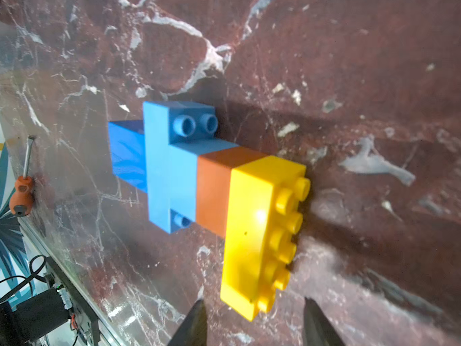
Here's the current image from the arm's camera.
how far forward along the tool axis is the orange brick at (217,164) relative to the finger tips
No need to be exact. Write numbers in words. One inch.
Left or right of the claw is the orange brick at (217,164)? Left.
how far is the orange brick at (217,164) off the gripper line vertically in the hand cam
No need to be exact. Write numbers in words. Up two inches.
